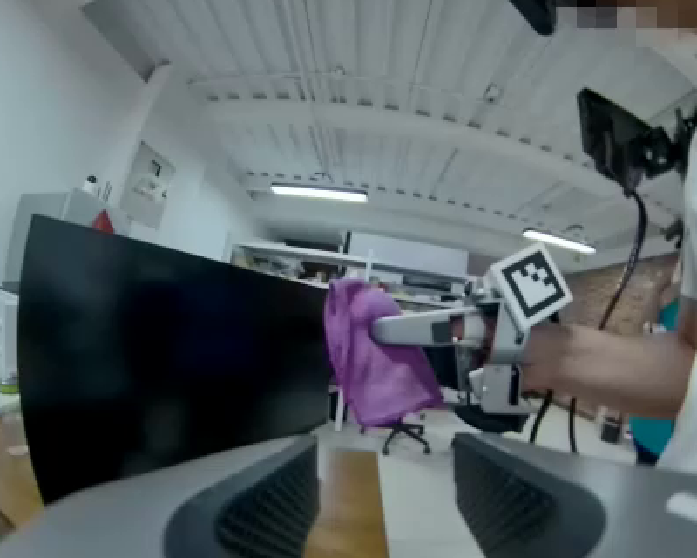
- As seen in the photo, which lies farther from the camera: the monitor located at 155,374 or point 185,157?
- point 185,157
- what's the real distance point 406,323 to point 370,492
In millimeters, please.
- 448 mm
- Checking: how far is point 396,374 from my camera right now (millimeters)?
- 219 mm
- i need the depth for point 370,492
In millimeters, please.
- 436 mm
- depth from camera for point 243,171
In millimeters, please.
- 3042 mm
